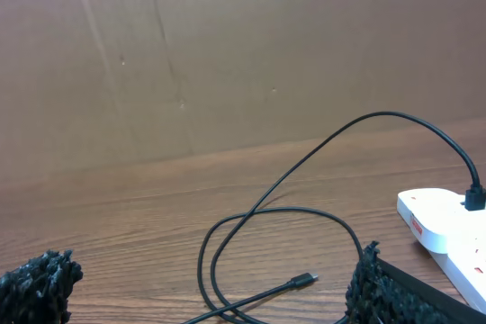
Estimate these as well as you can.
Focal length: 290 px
<question>Does the connector at pixel x=475, y=194 lie left or right of the jaws?</question>
<answer>Right.</answer>
<question>Robot, how far forward along the gripper's axis is the connector at pixel x=475, y=194 from your fingertips?</question>
<answer>15.1 centimeters.</answer>
